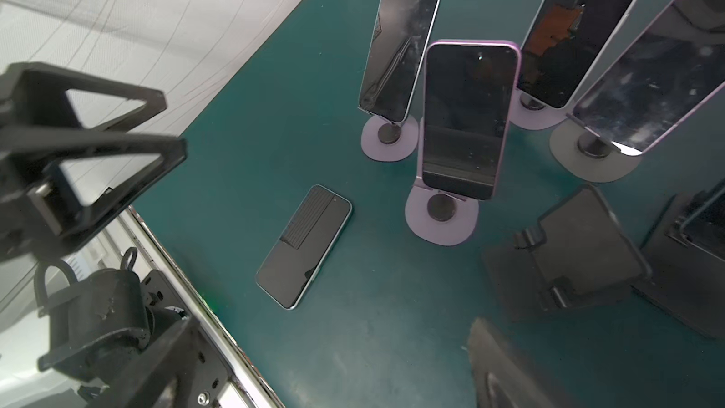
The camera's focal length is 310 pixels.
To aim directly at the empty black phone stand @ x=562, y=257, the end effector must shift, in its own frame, down.
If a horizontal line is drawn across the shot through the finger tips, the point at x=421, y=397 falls below it.
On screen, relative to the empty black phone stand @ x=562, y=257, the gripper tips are lower.
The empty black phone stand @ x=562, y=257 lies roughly 25.6 cm from the fingertips.
